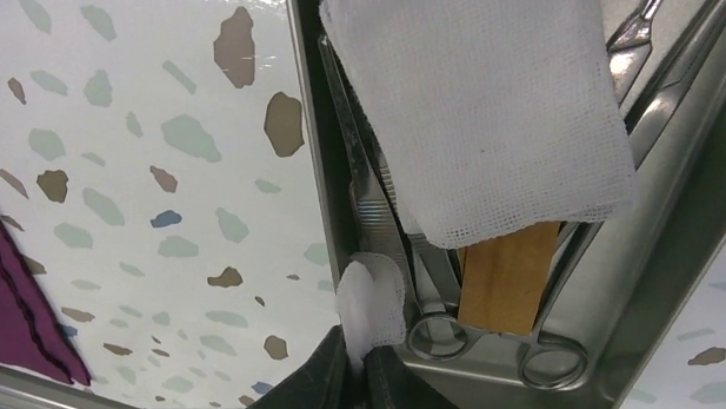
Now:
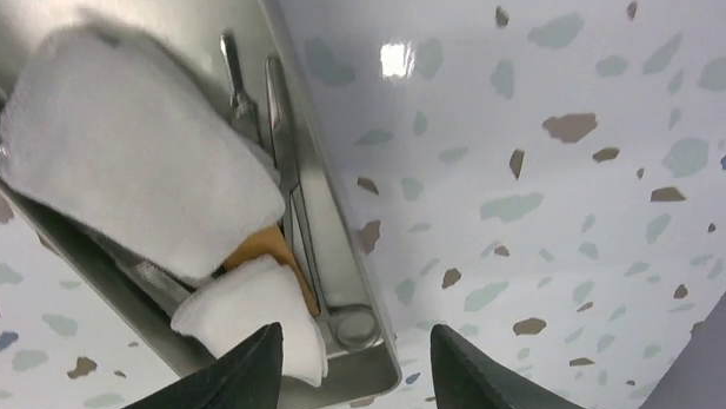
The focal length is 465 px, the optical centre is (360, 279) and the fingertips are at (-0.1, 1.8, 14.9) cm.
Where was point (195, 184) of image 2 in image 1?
[517, 127]
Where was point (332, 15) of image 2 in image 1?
out of view
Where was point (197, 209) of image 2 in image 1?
[499, 162]
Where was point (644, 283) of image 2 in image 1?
out of view
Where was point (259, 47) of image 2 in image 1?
out of view
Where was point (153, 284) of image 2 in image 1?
[371, 228]
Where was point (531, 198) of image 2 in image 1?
out of view
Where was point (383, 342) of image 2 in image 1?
[575, 388]
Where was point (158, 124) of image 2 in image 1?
[538, 19]
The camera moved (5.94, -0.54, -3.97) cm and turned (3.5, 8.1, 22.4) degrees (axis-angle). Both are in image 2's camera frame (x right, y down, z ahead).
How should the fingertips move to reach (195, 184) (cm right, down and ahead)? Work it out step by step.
Match in image 1: (517, 127)
Lens distortion: small
With the camera's turn undone = (517, 127) rotated by (-3.5, -8.1, -22.4) degrees = (386, 127)
Shift in x = 386 - 195 = 191 px
Pixels from centre = 386 - 360 = 26 px
Depth = (focal length * move right - pixels from centre * move ahead) / shift = (465 * 5.94 - 26 * (-3.97)) / 191 = (2762.1 - (-103.22)) / 191 = 2865.32 / 191 = 15.0 cm
Right of the camera = (x - centre x) * depth / focal length = (195 - 360) * 15.0 / 465 = -5.3 cm
Down from the camera = (y - centre y) * depth / focal length = (184 - 279) * 15.0 / 465 = -3.1 cm
From the fingertips = (right, down, depth) - fingertips = (-5.3, -3.1, 15.0) - (-0.1, 1.8, 14.9) = (-5.2, -4.9, 0.1) cm
Between the fingers? no
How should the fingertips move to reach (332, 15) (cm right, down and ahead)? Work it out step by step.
Match in image 1: out of view, so can't triangulate
Depth by eye: about 13.4 cm
Right of the camera = (x - centre x) * depth / focal length = (332 - 360) * 13.4 / 465 = -0.8 cm
Down from the camera = (y - centre y) * depth / focal length = (15 - 279) * 13.4 / 465 = -7.6 cm
From the fingertips = (right, down, depth) - fingertips = (-0.8, -7.6, 13.4) - (-0.1, 1.8, 14.9) = (-0.7, -9.4, -1.5) cm
Between the fingers? no
